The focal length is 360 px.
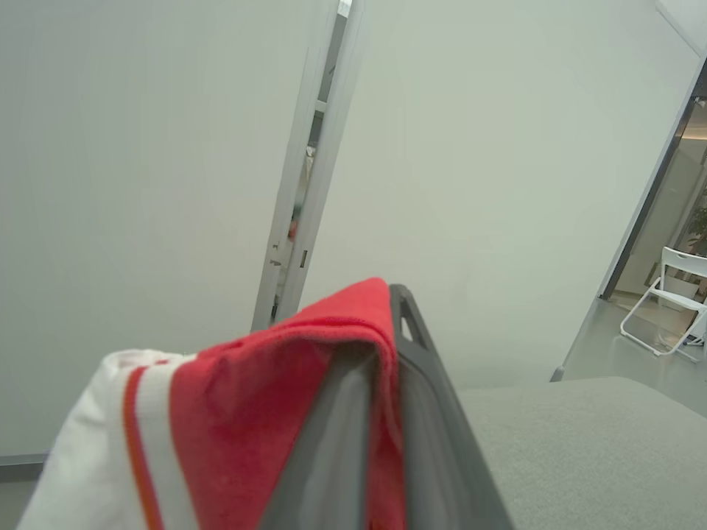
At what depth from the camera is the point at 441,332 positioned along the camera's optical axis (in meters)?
0.918

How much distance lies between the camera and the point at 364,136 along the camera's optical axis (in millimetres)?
657

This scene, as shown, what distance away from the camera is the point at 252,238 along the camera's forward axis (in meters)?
0.656

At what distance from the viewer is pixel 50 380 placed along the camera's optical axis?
23.79 inches

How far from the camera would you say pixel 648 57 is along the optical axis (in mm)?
850

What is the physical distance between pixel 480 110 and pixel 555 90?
0.214 metres

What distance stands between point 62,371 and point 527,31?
41.69 inches

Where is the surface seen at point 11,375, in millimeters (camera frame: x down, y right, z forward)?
(177, -546, 578)

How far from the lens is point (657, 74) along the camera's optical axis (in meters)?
0.883

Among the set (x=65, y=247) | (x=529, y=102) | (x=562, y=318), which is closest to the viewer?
(x=65, y=247)

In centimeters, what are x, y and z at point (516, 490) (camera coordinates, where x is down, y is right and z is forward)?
(27.1, 19.5, 41.6)

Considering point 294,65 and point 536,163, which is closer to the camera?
point 294,65

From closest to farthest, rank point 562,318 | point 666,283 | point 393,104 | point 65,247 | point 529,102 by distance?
point 65,247 → point 393,104 → point 529,102 → point 562,318 → point 666,283

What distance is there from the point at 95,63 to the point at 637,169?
50.31 inches

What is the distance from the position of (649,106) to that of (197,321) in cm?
124.0

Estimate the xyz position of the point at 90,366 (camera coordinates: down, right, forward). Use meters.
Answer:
(0.172, -0.445, 0.621)

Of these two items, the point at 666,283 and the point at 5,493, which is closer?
the point at 5,493

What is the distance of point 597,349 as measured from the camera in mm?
2444

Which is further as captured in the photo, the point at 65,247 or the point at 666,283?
the point at 666,283

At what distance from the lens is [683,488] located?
19.68 inches

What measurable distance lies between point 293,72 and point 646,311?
442.6 cm

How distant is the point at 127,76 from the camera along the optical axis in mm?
498

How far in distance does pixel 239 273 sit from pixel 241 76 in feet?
1.070
